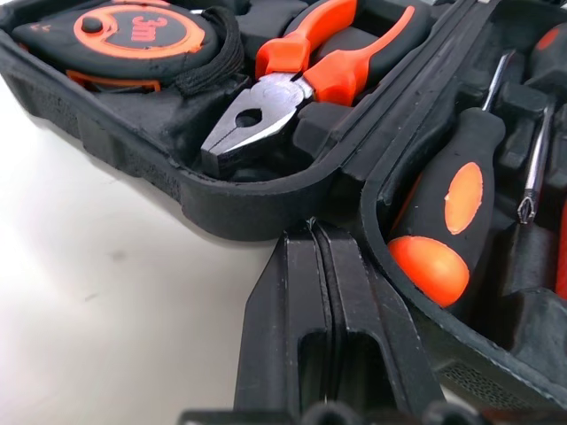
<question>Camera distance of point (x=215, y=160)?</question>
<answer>About 3.7 inches from the camera.</answer>
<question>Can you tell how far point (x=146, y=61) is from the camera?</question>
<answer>I'd say 4.2 inches.</answer>
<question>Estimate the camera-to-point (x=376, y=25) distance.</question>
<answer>The camera is 6.3 inches from point (x=376, y=25).</answer>
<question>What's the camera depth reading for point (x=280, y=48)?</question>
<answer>Its depth is about 4.7 inches.</answer>
